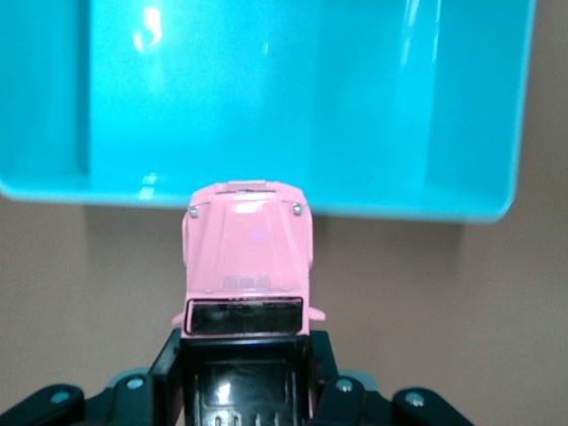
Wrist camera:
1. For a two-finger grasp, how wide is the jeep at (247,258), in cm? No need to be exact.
roughly 5 centimetres
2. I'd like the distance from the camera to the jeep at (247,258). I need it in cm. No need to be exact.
Looks like 16 centimetres.
